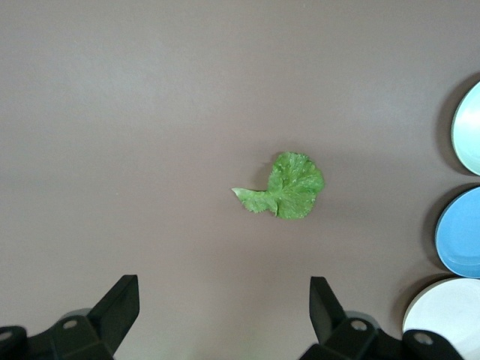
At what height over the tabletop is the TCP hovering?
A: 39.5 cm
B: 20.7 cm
A
